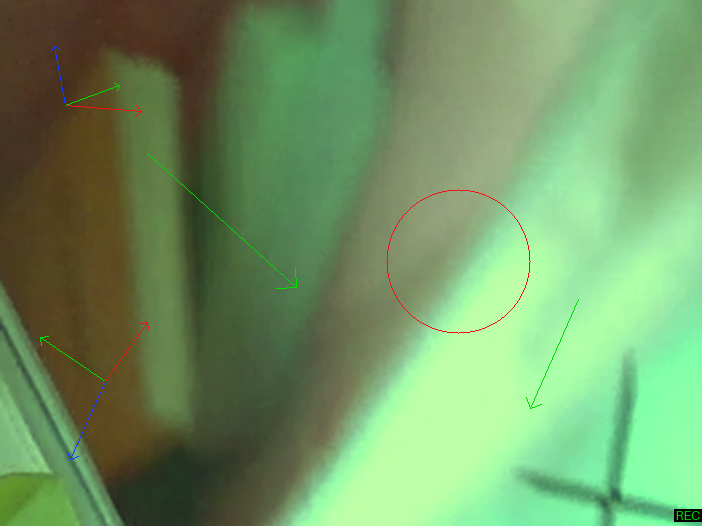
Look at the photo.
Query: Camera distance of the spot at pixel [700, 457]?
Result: 34 cm.
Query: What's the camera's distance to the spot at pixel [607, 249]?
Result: 24 cm.
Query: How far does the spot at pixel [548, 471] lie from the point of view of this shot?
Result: 37 cm.
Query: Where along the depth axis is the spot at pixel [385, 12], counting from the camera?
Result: 33 cm.
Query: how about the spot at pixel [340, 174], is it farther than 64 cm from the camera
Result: Nope.
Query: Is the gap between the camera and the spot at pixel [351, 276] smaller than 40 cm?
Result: Yep.
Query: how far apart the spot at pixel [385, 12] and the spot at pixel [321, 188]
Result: 6 cm.
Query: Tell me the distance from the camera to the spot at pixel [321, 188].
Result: 33 cm.
